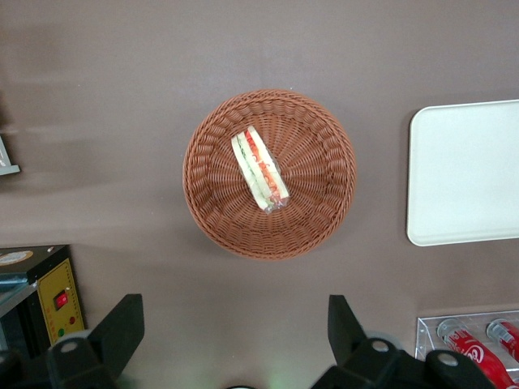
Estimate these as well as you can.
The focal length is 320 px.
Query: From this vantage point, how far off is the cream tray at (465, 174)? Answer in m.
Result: About 0.590 meters.
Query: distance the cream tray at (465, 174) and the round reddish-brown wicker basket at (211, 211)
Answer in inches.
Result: About 19.0 inches.
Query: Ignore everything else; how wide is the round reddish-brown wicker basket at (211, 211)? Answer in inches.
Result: About 11.4 inches.
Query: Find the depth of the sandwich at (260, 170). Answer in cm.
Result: About 48.3 centimeters.
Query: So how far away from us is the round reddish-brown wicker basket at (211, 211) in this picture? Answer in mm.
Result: About 570 millimeters.
